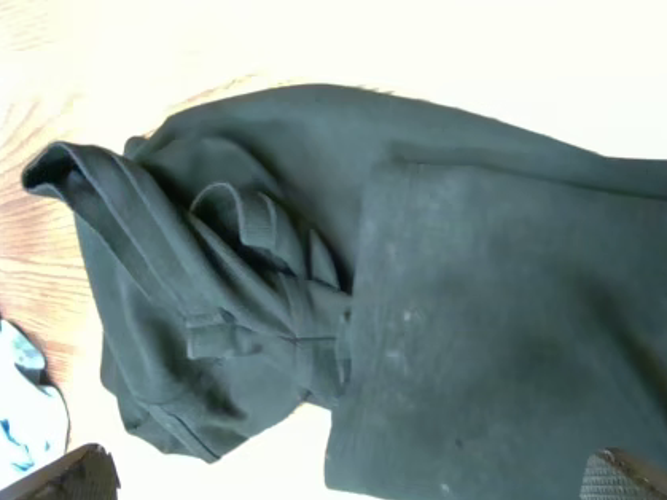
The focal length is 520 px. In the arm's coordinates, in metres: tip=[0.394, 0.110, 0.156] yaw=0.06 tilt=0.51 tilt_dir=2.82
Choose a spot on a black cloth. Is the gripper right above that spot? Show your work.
Black cloth: at (535, 301)
Where the gripper would land: (508, 291)
Gap right in the image ≈ 0.011 m
Gap up in the image ≈ -0.003 m
Image right, in the arm's axes = (cos(yaw), sin(yaw)) = (cos(0.06), sin(0.06)) = (0.998, 0.060)
Image up, in the arm's axes = (-sin(yaw), cos(yaw)) = (-0.060, 0.998)
Move = gap right * image right + gap up * image up = 0.011 * (0.998, 0.060) + (-0.003) * (-0.060, 0.998) = (0.011, -0.002) m
Goal = tip + move = (0.394, 0.110) + (0.011, -0.002) = (0.405, 0.108) m
Length of the move = sqrt(0.011^2 + (-0.002)^2) = 0.011 m
Lined up (within 0.02 m)? 0.011 < 0.02, so yes
